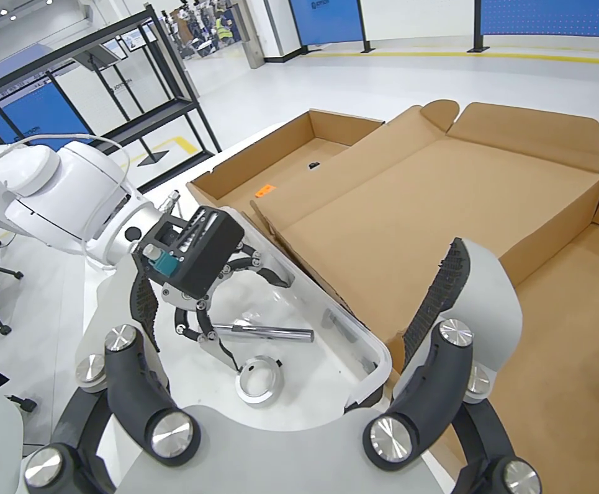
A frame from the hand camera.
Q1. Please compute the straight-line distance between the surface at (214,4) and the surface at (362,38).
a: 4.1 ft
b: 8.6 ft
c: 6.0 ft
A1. b

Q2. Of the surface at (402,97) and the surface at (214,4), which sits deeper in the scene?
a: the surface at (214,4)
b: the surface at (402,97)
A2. a

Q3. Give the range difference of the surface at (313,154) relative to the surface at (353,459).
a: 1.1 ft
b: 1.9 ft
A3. b

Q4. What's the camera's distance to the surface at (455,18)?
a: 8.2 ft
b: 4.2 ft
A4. a

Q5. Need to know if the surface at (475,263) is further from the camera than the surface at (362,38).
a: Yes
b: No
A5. b

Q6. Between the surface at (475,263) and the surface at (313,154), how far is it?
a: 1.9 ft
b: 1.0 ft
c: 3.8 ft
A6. a

